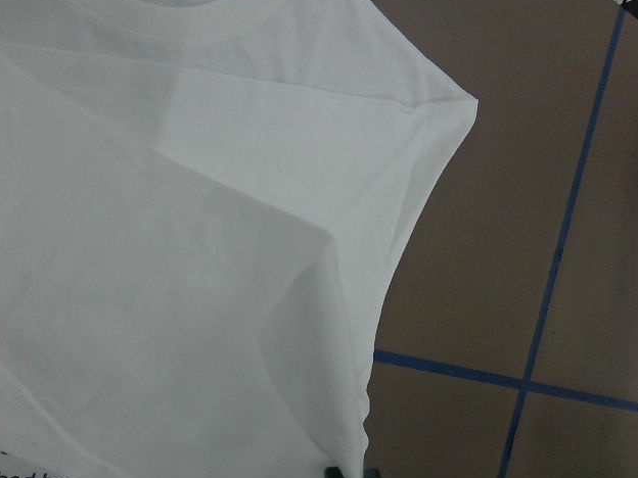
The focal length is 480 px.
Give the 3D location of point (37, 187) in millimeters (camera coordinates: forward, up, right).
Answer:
(276, 30, -164)

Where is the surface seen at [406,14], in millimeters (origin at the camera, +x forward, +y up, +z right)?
(377, 178, 69)

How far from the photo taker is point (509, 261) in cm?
44.1

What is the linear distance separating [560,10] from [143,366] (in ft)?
1.555

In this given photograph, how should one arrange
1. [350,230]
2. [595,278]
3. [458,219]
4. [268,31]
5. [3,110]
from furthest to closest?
[595,278]
[458,219]
[350,230]
[268,31]
[3,110]

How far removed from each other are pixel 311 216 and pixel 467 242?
0.154 m

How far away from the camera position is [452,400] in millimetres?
423

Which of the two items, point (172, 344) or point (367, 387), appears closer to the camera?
point (172, 344)

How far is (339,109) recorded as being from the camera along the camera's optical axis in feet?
1.170

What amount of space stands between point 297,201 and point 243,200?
4.0 cm

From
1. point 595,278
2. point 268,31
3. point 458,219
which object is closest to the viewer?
point 268,31

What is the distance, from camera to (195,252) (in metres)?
0.313

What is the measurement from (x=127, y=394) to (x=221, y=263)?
9.9 cm

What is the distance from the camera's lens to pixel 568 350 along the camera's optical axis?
0.484 meters

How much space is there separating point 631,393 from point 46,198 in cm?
60.8

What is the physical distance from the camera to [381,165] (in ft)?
1.224

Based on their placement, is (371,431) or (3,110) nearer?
(3,110)

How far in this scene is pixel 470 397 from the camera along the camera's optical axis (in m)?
0.431

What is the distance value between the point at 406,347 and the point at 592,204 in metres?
0.257

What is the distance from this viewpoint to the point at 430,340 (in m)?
0.408

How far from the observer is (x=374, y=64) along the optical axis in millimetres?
367

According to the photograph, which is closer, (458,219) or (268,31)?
(268,31)

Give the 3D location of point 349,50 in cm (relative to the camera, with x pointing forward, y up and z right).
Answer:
(35.7, 14.2, 2.3)
